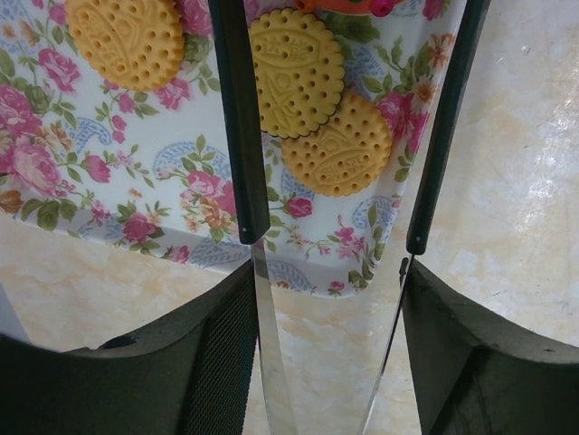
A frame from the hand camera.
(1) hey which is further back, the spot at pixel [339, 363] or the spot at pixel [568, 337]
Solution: the spot at pixel [339, 363]
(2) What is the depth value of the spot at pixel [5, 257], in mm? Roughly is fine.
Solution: 277 mm
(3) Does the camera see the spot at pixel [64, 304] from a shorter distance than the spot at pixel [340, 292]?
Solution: no
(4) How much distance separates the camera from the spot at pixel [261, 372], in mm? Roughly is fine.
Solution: 279 mm
